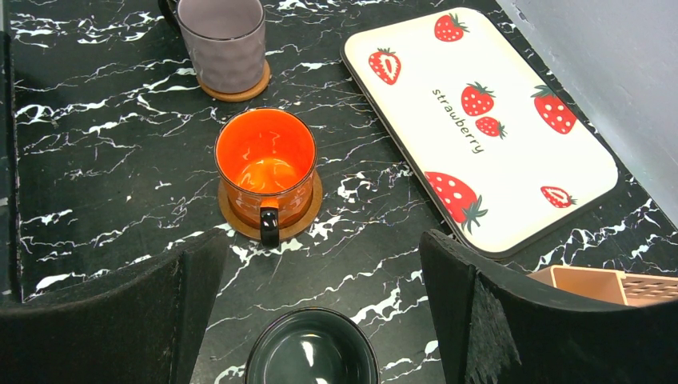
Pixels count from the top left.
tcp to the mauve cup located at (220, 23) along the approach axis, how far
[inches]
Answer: ~11.9 inches.
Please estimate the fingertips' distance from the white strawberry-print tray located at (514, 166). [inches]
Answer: ~14.7 inches.
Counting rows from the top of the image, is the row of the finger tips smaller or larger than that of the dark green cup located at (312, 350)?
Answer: Smaller.
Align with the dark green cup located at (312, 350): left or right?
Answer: Left.
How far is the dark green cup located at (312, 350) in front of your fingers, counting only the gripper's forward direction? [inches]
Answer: ~0.5 inches.
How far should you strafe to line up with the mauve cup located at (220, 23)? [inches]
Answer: Left 4.6 inches.
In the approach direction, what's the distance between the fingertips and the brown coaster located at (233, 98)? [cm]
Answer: ~27.7 centimeters.
